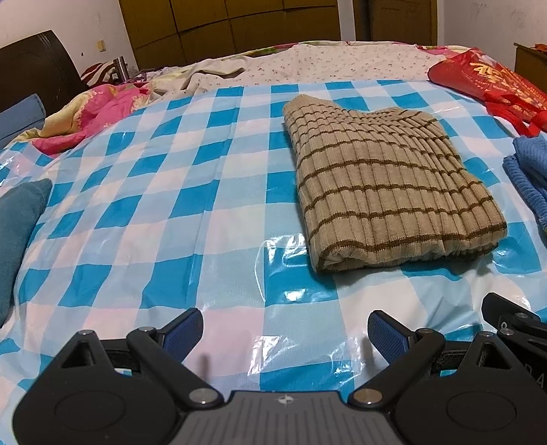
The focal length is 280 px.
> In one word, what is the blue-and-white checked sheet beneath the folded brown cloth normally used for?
Covering
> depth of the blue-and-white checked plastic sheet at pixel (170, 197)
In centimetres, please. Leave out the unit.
32.0
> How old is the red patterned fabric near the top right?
The age of the red patterned fabric cannot be determined from the photo.
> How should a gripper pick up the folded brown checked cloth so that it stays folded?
It should grasp all the layers together along a folded edge and lift slowly.
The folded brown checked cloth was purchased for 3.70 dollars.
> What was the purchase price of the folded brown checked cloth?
The folded brown checked cloth was purchased for 3.70 dollars.
